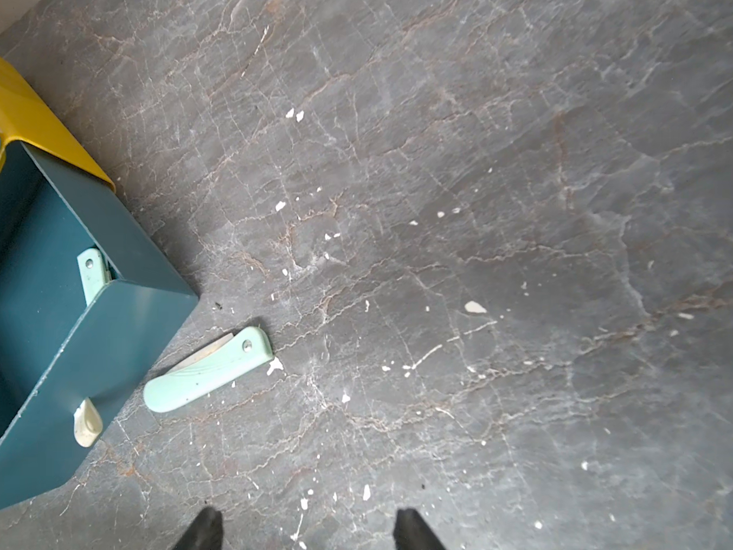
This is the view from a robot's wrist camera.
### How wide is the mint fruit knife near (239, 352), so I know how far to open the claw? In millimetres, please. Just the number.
26

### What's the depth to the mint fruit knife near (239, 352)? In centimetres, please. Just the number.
21.4

